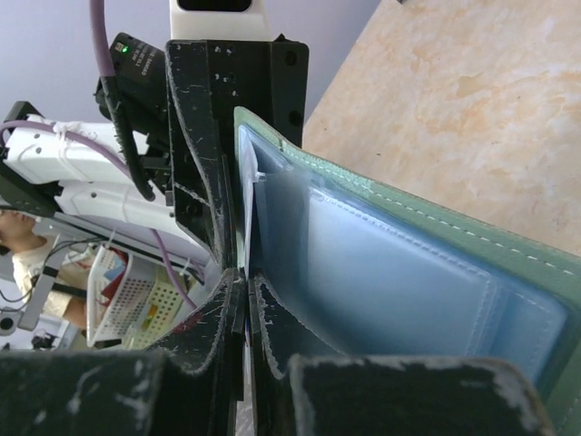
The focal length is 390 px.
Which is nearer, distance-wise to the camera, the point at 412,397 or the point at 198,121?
the point at 412,397

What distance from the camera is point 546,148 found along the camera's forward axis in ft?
1.096

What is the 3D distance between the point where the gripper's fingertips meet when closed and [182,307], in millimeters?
835

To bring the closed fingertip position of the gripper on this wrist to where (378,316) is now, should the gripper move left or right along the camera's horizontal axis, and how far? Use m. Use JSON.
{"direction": "right", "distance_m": 0.043}

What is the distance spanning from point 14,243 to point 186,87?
696 mm

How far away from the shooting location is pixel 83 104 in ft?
2.204

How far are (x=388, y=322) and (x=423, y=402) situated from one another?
8.9 centimetres

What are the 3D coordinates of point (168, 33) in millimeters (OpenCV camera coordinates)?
(-210, -317, 656)

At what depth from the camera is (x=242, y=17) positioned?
0.216 meters

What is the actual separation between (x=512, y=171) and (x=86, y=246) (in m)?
0.750

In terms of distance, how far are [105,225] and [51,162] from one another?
414 millimetres

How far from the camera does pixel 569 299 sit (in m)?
0.084

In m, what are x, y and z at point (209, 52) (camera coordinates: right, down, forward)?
(-0.042, -0.085, 0.199)

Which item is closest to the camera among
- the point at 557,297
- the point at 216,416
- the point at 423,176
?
the point at 216,416

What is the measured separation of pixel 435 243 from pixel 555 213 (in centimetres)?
26.1

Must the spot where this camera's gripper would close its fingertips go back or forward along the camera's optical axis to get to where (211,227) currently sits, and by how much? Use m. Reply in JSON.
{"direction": "forward", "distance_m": 0.063}

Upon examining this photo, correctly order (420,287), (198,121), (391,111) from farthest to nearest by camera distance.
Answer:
(391,111) → (198,121) → (420,287)

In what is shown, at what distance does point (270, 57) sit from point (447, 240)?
146 millimetres

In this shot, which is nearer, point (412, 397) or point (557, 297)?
point (412, 397)

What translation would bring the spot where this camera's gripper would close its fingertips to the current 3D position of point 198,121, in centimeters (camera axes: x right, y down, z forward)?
(-2.9, -7.0, 4.5)

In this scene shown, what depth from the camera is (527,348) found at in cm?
9.1

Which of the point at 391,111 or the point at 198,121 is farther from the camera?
the point at 391,111

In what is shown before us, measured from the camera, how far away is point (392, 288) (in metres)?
0.114

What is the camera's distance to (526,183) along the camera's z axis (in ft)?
1.103

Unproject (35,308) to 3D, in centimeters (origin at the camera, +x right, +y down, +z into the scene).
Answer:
(-50.4, 17.9, 72.9)

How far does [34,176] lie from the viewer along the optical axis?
412 mm

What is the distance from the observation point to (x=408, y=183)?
1.481 feet
